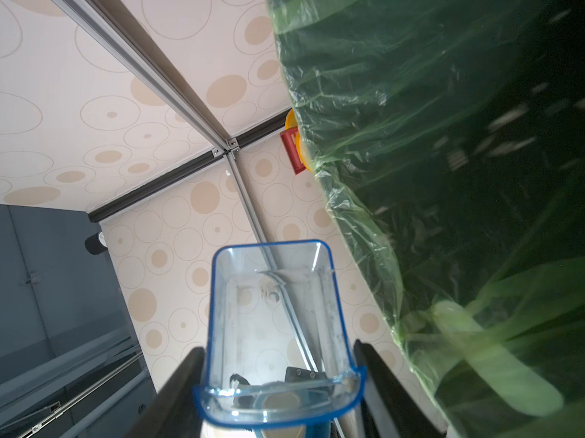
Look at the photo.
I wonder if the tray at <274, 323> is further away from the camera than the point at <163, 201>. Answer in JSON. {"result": false}
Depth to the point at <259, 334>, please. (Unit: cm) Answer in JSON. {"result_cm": 10.6}
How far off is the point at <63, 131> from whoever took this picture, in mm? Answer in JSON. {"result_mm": 467}
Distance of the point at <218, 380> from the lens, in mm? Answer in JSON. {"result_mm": 83}
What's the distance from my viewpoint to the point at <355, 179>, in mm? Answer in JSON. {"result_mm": 168}
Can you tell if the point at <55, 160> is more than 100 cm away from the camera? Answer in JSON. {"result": false}
